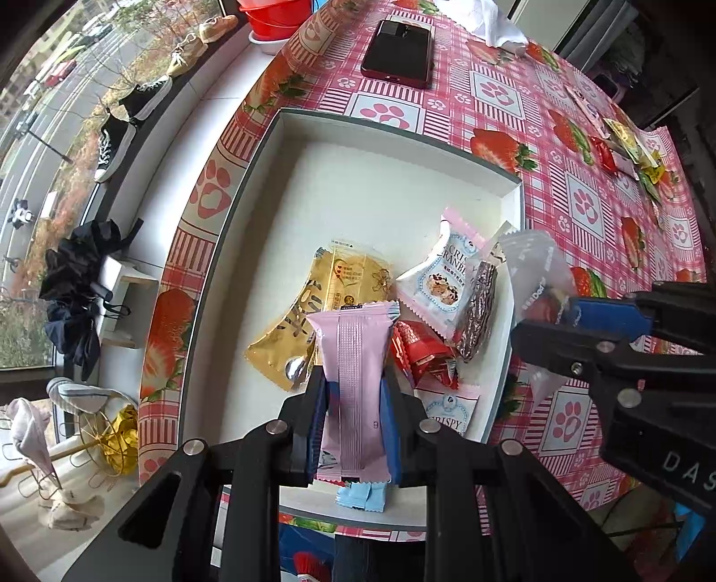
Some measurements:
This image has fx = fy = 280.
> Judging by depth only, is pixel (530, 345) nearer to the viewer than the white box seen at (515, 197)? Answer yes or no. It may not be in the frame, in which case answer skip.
Yes
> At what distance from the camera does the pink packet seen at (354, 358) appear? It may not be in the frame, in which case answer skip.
11 cm
